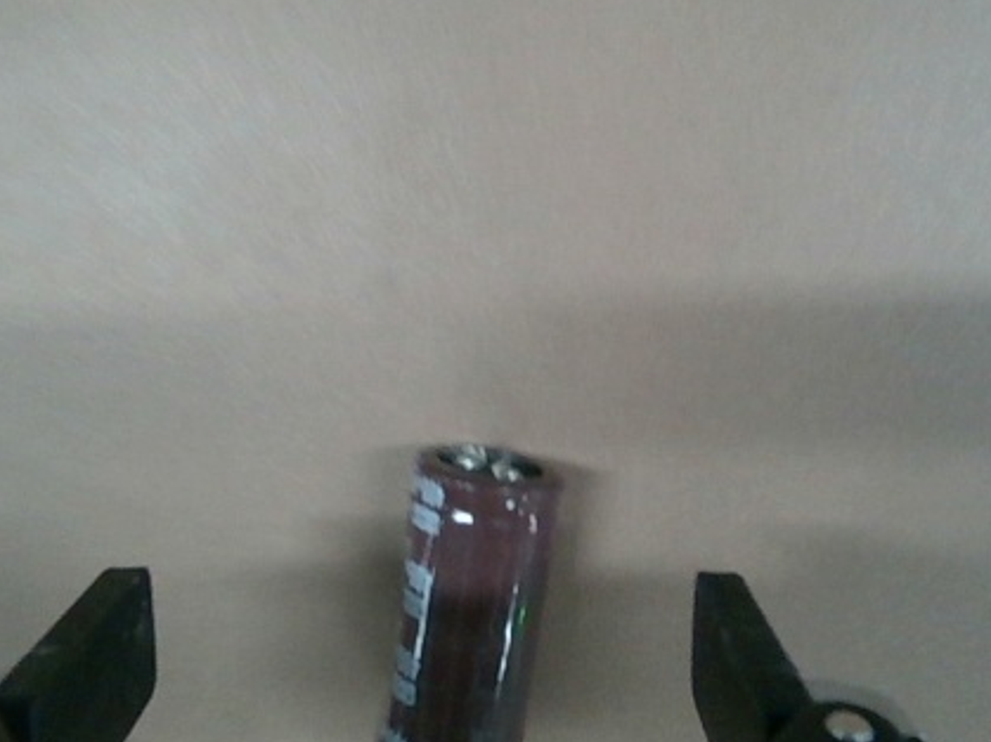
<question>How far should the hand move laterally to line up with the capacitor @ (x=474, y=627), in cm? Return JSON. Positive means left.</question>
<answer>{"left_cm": -0.9}</answer>
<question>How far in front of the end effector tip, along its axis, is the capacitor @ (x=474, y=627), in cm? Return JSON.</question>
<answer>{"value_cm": 0.7}</answer>
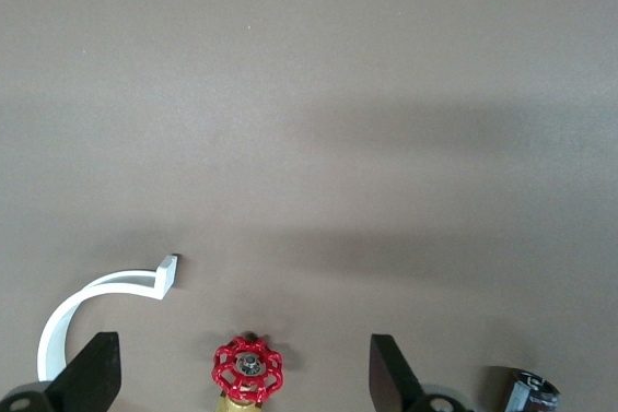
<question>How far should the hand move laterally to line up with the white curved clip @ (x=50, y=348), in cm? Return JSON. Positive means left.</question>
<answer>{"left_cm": 16.7}</answer>
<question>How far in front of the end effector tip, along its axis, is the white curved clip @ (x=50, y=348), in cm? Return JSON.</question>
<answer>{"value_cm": 16.7}</answer>
